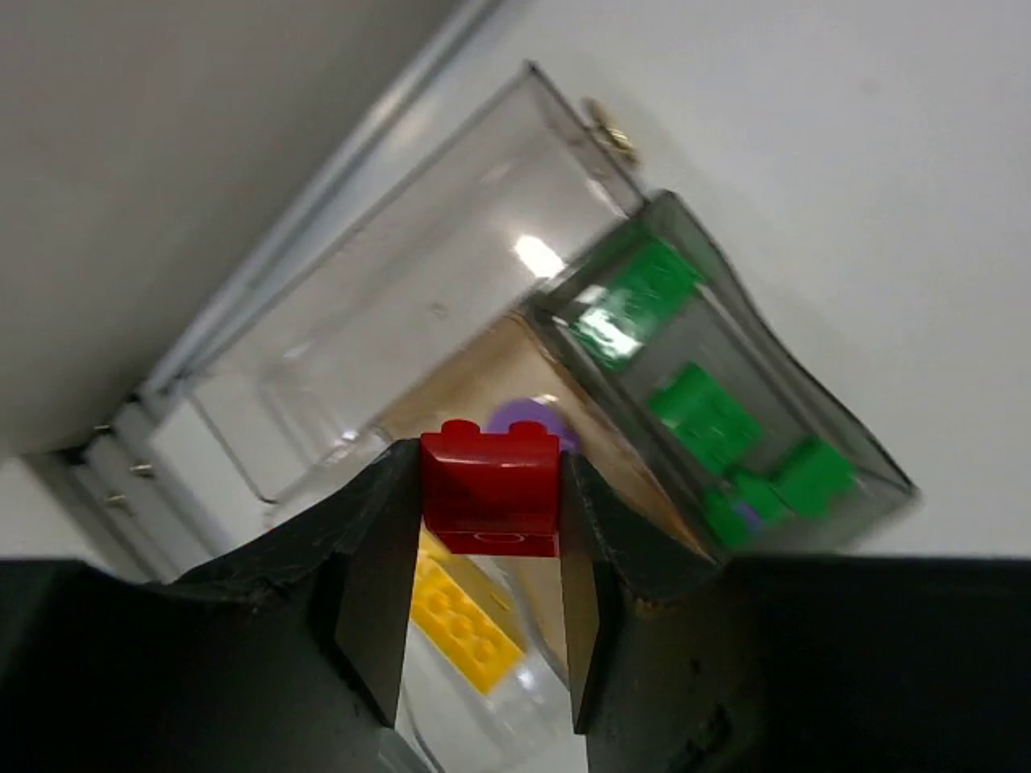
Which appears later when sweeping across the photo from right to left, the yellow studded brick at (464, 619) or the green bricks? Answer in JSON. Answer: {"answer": "the yellow studded brick"}
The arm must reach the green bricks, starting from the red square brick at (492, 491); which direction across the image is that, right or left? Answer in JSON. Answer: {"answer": "right"}
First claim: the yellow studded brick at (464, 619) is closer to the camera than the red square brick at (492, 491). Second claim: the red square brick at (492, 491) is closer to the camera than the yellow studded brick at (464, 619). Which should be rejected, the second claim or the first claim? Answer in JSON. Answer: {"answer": "the first claim"}
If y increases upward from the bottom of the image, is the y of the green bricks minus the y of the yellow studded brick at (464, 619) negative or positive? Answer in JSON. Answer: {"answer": "positive"}
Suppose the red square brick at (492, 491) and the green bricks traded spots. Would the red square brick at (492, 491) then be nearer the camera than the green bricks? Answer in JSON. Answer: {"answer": "no"}
